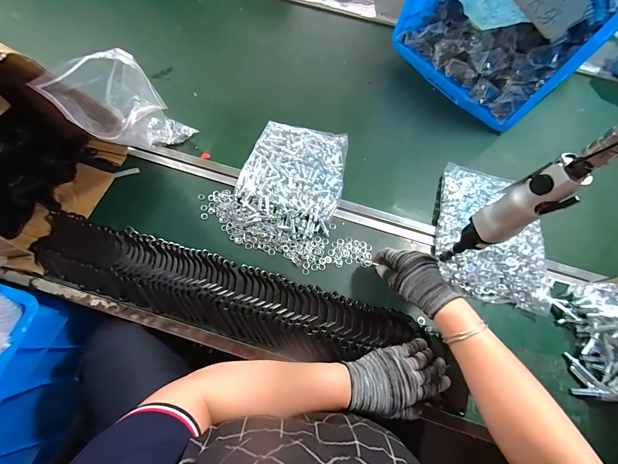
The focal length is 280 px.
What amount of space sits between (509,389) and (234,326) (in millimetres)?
374

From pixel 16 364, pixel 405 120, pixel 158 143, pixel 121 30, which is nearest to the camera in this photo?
pixel 16 364

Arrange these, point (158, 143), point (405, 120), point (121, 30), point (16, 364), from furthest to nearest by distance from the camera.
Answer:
point (121, 30)
point (405, 120)
point (158, 143)
point (16, 364)

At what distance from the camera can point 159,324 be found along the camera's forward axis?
1.520ft

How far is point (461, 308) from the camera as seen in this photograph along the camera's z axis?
384 millimetres

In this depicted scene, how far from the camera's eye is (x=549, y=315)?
0.48 m

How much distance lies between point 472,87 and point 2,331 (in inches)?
39.49

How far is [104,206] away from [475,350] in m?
0.66

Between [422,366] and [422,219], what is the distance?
27.5 cm

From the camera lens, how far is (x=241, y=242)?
517 millimetres

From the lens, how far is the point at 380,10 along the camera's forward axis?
84.0 centimetres

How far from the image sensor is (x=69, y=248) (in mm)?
513

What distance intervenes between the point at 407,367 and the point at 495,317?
8.25 inches

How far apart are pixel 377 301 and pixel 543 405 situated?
0.24 metres

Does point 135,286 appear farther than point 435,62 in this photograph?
No

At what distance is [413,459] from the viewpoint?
0.889 feet

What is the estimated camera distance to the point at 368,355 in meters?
0.42

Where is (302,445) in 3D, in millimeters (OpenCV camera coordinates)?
(-6, 190, 248)

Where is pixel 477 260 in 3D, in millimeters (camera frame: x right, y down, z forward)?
(299, 51, 494)

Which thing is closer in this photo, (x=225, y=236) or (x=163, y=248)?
(x=163, y=248)

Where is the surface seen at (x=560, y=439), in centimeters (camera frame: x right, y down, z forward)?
(25.5, 21.0, 28.3)

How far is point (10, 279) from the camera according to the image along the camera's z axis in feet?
1.60

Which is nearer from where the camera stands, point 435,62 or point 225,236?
point 225,236
